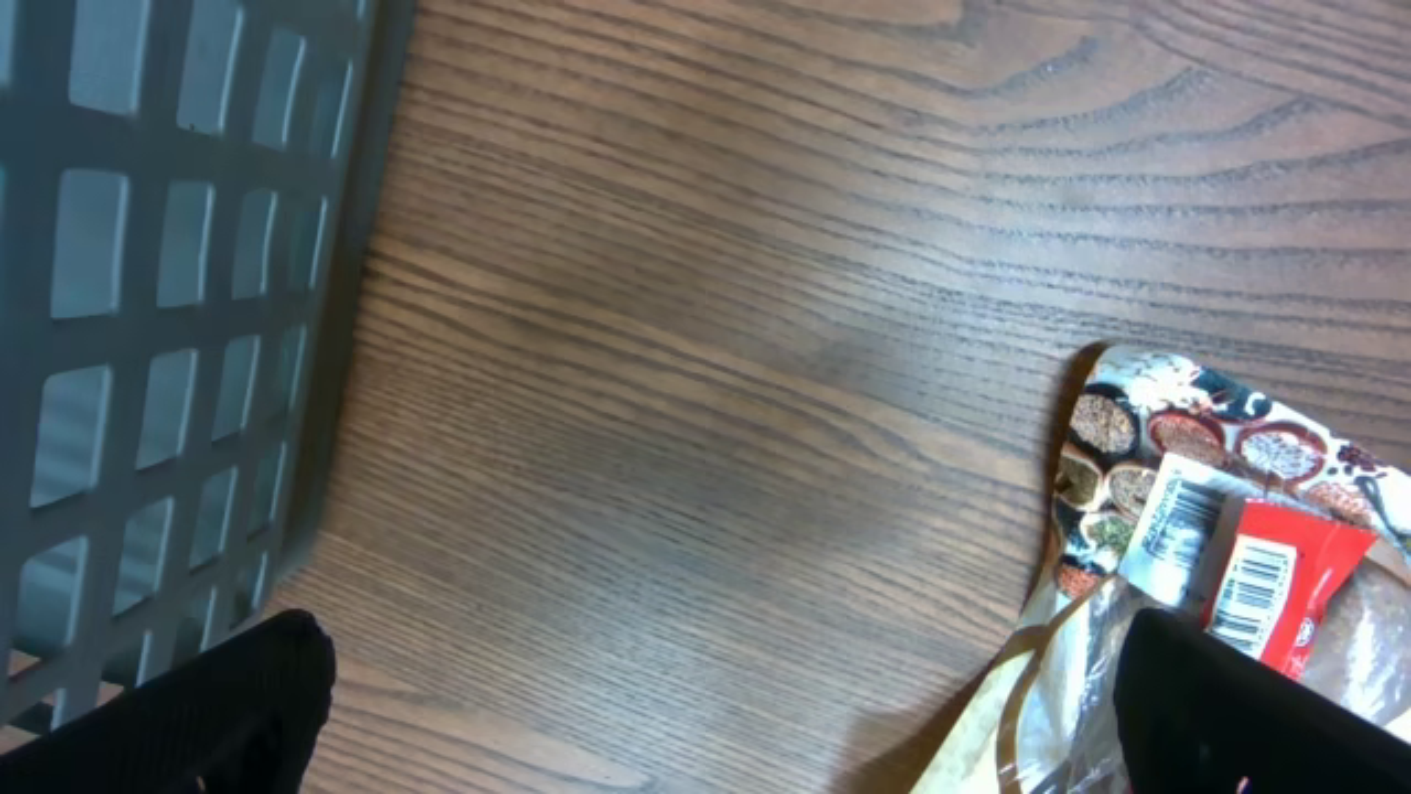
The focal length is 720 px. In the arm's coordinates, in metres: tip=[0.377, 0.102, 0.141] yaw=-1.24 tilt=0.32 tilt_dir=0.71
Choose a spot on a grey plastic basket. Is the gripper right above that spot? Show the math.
Grey plastic basket: at (184, 120)
Spot straight below the gripper: (761, 433)
Gap right in the picture ≈ -0.115 m
Gap up in the picture ≈ 0.081 m
Picture right, in the arm's axes = (cos(yaw), sin(yaw)) = (cos(-1.24), sin(-1.24)) = (0.325, -0.946)
Picture up, in the arm's axes = (-sin(yaw), cos(yaw)) = (0.946, 0.325)
Move = gap right × picture right + gap up × picture up = -0.115 × (0.325, -0.946) + 0.081 × (0.946, 0.325) = (0.039, 0.135) m
Goal = tip + move = (0.377, 0.102) + (0.039, 0.135) = (0.416, 0.237) m
Length of the move = √(0.039² + 0.135²) = 0.141 m
Lined up (within 0.02 m)? 0.141 ≥ 0.02, so no
